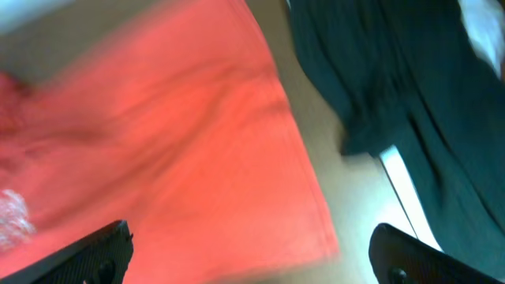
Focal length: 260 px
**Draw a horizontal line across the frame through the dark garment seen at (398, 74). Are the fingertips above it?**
No.

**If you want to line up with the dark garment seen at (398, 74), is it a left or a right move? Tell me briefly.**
Right for the dark garment.

